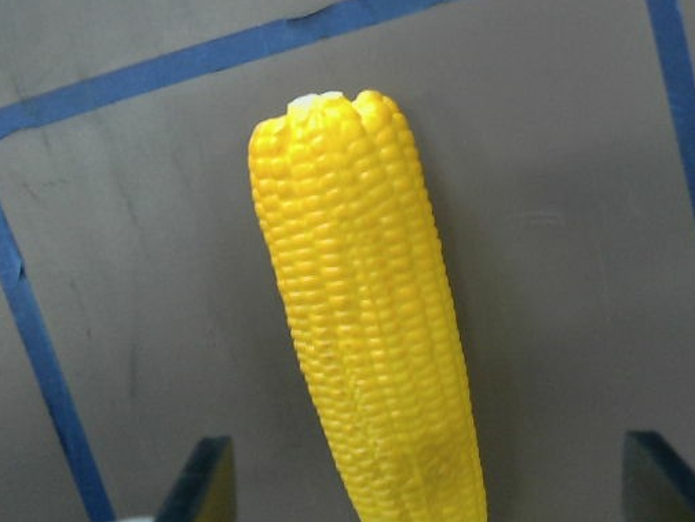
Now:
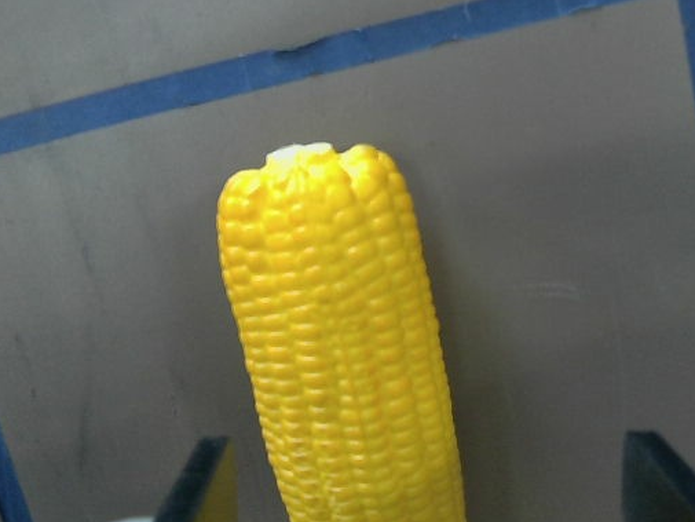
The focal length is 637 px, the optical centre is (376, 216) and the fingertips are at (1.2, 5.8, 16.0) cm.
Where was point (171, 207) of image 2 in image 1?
[204, 161]
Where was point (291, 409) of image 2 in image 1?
[319, 316]
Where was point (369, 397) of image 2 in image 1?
[384, 301]
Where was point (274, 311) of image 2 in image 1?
[301, 231]
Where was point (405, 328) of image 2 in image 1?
[412, 242]
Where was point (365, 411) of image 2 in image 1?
[382, 313]
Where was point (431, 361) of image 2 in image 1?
[436, 273]
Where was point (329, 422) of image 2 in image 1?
[352, 323]
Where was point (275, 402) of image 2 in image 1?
[305, 312]
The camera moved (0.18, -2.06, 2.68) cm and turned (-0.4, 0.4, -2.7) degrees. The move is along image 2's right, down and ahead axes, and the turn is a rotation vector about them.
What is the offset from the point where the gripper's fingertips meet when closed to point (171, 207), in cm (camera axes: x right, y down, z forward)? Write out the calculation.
In image 1: (204, 161)
Lens distortion: small
With the camera's turn undone = (204, 161) rotated by (0.4, -0.4, 2.7) degrees = (202, 148)
Shift in y = 148 − 207 = -59 px
Pixels from centre = 148 − 216 = -68 px
Depth = (focal length × move down − pixels from centre × move ahead) ÷ shift = (637 × (-2.06) − (-68) × 2.68) ÷ (-59) = (-1312.22 − (-182.24)) ÷ (-59) = -1129.98 ÷ (-59) = 19.2 cm
Right of the camera = (x − centre x) × depth ÷ focal length = (171 − 376) × 19.2 ÷ 637 = -6.2 cm
Down from the camera = (y − centre y) × depth ÷ focal length = (207 − 216) × 19.2 ÷ 637 = -0.3 cm
From the fingertips = (right, down, depth) − fingertips = (-6.2, -0.3, 19.2) − (1.2, 5.8, 16.0) = (-7.4, -6.1, 3.2) cm
Between the fingers? no
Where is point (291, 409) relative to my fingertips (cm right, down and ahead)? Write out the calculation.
In image 1: (319, 316)
Lens distortion: small
With the camera's turn undone = (319, 316) rotated by (0.4, -0.4, 2.7) degrees = (310, 309)
Shift in y = 309 − 409 = -100 px
Pixels from centre = 309 − 216 = 93 px
Depth = (focal length × move down − pixels from centre × move ahead) ÷ shift = (637 × (-2.06) − 93 × 2.68) ÷ (-100) = (-1312.22 − 249.24) ÷ (-100) = -1561.46 ÷ (-100) = 15.6 cm
Right of the camera = (x − centre x) × depth ÷ focal length = (291 − 376) × 15.6 ÷ 637 = -2.1 cm
Down from the camera = (y − centre y) × depth ÷ focal length = (409 − 216) × 15.6 ÷ 637 = 4.7 cm
From the fingertips = (right, down, depth) − fingertips = (-2.1, 4.7, 15.6) − (1.2, 5.8, 16.0) = (-3.3, -1.1, -0.4) cm
Between the fingers? maybe
